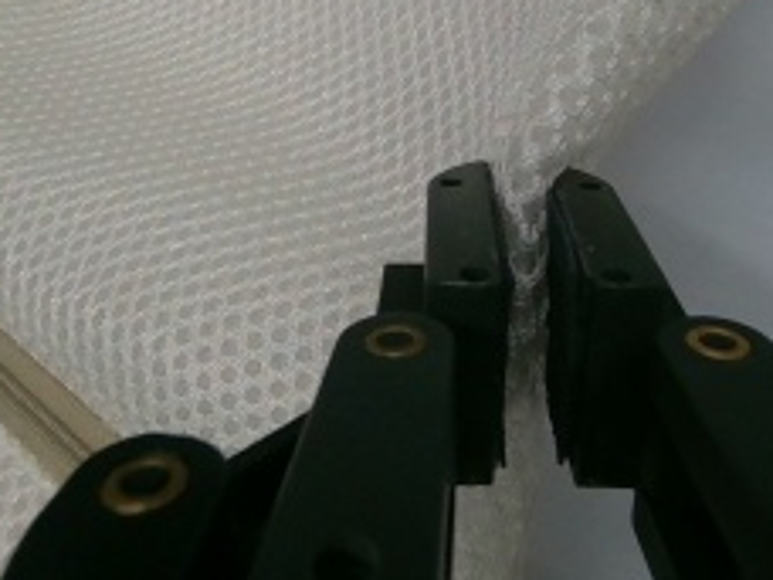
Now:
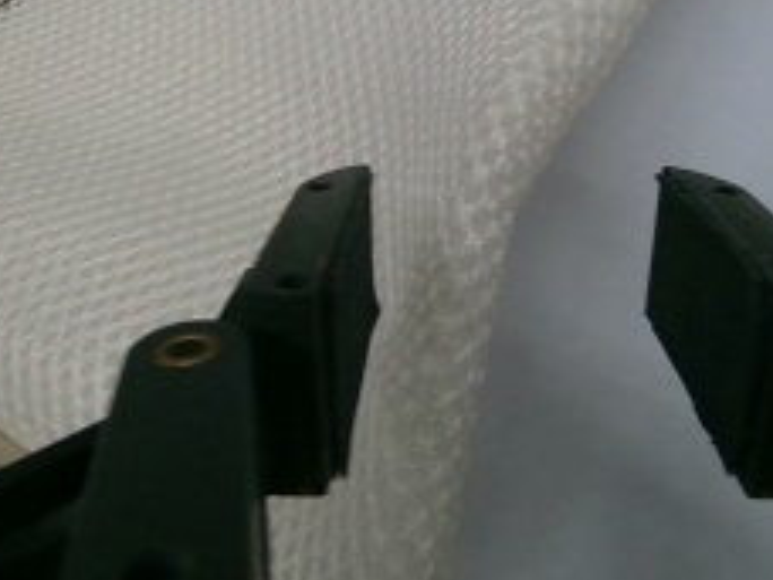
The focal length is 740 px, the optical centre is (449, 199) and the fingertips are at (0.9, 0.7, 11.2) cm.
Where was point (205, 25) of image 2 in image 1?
out of view
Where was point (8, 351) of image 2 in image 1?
[82, 317]
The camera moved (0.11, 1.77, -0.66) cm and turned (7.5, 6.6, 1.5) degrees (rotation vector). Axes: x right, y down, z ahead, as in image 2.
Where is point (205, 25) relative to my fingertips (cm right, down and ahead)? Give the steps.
Same point in image 1: out of view, so can't triangulate
Depth ≈ 18.3 cm
Right of the camera = (x − centre x) × depth ÷ focal length = (205 − 449) × 18.3 ÷ 740 = -6.0 cm
Down from the camera = (y − centre y) × depth ÷ focal length = (25 − 199) × 18.3 ÷ 740 = -4.3 cm
Offset = (right, down, depth) − fingertips = (-6.0, -4.3, 18.3) − (0.9, 0.7, 11.2) = (-6.9, -5.0, 7.1) cm
Between the fingers? no
